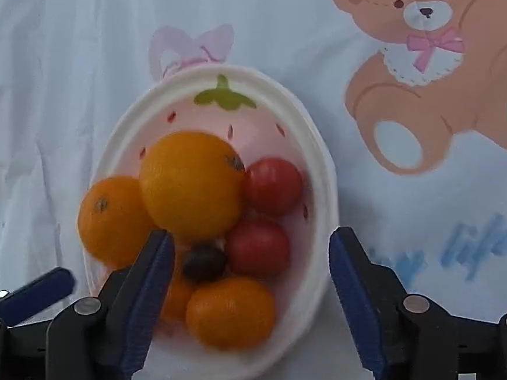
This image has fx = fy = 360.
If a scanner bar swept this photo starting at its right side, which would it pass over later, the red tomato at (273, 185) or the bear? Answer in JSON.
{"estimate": "the red tomato"}
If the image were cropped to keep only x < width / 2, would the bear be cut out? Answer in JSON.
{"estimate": "yes"}
